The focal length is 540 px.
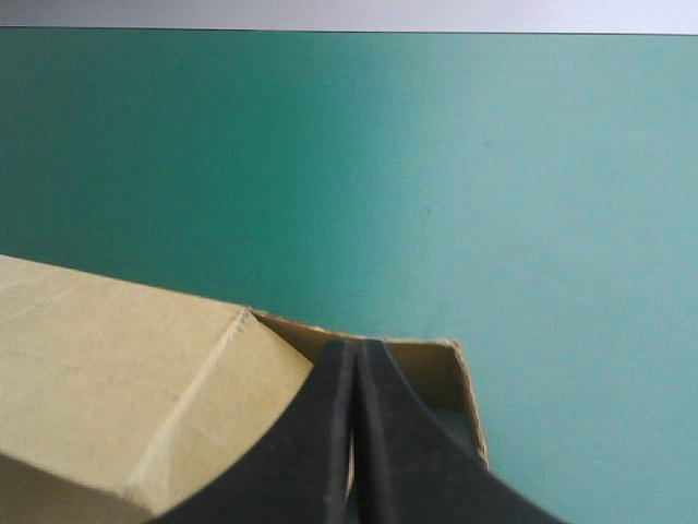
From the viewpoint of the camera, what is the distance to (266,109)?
577 millimetres

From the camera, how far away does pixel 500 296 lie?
0.443 metres

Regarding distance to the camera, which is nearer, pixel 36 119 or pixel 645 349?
pixel 645 349

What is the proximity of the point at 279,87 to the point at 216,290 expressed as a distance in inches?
9.29

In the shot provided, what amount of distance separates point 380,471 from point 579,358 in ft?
1.260

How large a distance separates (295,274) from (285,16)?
324 millimetres

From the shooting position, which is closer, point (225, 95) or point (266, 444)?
point (266, 444)

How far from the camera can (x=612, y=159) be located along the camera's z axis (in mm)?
479

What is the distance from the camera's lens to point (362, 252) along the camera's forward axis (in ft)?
1.588

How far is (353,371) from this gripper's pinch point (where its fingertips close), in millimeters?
22

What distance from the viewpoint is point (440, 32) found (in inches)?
22.82

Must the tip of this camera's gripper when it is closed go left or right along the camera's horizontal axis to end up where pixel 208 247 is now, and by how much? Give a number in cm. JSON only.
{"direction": "left", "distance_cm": 13.4}

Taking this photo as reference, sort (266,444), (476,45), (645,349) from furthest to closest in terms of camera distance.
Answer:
(476,45)
(645,349)
(266,444)

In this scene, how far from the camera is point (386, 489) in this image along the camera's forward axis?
0.218 ft

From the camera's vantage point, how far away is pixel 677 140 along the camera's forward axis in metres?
0.476

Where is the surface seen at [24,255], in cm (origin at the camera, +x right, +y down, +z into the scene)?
(-32.8, 2.0, 55.1)

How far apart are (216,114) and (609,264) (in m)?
0.415

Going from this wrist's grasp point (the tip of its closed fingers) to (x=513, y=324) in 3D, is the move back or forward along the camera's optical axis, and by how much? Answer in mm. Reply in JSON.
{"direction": "forward", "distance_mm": 308}

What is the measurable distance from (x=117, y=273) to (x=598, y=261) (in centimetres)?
43.3

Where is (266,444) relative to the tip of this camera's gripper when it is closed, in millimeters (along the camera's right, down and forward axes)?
(-13, -2, -44)

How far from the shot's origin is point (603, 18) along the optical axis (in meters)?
0.550

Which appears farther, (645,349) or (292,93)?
(292,93)

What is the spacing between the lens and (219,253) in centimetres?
51.0

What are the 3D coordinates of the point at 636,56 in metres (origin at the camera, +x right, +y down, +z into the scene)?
(0.278, -0.173, 0.523)

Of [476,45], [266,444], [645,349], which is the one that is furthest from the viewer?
[476,45]

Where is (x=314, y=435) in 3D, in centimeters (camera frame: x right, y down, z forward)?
(-0.5, 2.9, 8.0)

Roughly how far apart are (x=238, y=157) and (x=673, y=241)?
1.320 feet
